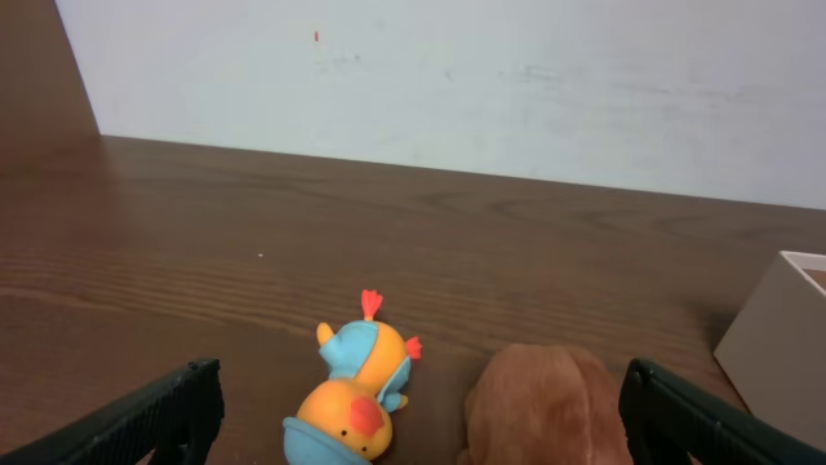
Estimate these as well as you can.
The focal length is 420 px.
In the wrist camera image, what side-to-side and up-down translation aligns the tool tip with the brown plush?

Right 6 cm; down 8 cm.

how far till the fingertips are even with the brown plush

Approximately 7 cm.

